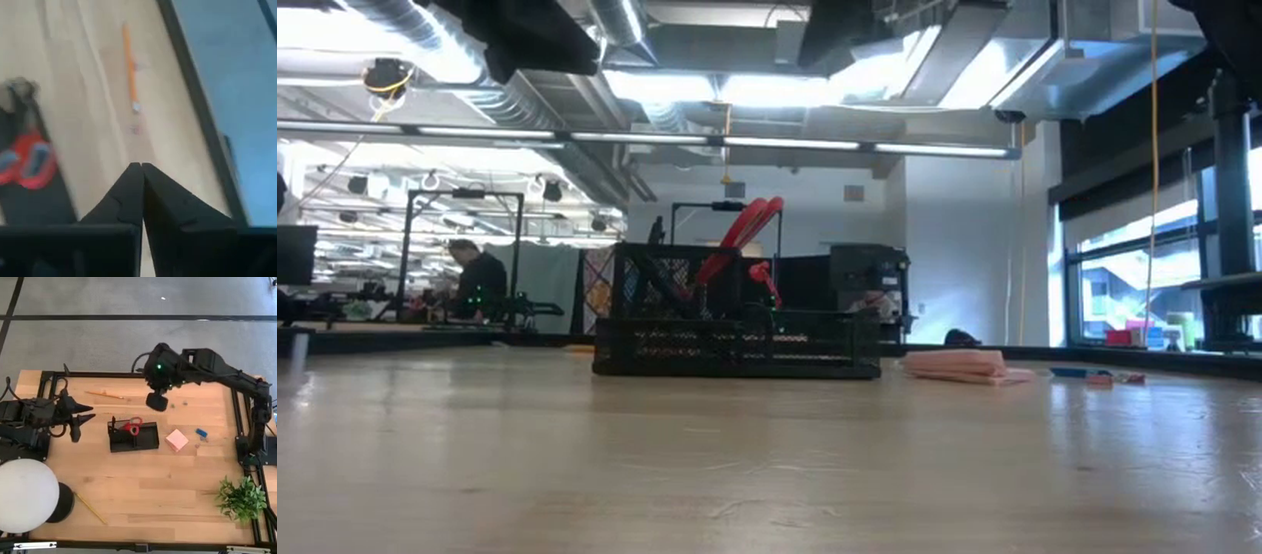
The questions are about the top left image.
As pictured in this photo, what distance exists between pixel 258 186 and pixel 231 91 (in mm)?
585

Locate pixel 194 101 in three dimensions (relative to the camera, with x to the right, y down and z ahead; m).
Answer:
(0.103, -0.069, 0.479)

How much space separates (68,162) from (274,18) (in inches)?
76.93

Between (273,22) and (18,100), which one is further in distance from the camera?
(273,22)

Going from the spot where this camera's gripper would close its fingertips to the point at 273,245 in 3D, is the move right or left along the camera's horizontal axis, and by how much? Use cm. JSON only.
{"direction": "right", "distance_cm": 2.0}

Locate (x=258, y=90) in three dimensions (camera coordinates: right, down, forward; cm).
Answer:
(75.1, -30.3, 164.2)

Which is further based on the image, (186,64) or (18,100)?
(186,64)

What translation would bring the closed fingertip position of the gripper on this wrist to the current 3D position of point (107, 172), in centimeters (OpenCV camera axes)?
(-5.2, 3.8, 30.6)

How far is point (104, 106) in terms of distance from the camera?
43.8 centimetres

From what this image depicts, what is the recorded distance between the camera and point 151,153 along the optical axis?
442mm

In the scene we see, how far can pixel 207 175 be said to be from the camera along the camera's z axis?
0.460m

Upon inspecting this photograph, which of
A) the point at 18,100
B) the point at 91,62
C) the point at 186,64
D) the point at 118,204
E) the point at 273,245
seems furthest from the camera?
the point at 186,64

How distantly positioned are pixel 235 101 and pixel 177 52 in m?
1.198

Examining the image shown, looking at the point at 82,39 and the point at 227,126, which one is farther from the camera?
the point at 227,126

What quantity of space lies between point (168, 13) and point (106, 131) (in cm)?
27.5

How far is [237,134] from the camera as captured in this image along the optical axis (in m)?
1.534

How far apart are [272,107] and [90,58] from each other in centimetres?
150.4

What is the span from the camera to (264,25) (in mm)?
1768

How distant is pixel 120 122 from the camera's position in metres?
0.440

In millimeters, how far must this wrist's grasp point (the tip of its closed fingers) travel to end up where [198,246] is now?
63

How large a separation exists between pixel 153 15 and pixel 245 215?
1.358 feet

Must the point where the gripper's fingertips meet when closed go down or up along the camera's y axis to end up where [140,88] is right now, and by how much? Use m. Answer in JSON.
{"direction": "up", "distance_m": 0.112}

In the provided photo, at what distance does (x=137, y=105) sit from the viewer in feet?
1.491

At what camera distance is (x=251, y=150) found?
5.041 ft

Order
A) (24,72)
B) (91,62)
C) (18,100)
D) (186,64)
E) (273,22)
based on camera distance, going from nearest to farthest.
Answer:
(18,100) → (24,72) → (91,62) → (186,64) → (273,22)

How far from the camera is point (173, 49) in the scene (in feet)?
1.639

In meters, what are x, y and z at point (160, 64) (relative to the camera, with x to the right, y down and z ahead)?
(0.041, -0.141, 0.485)
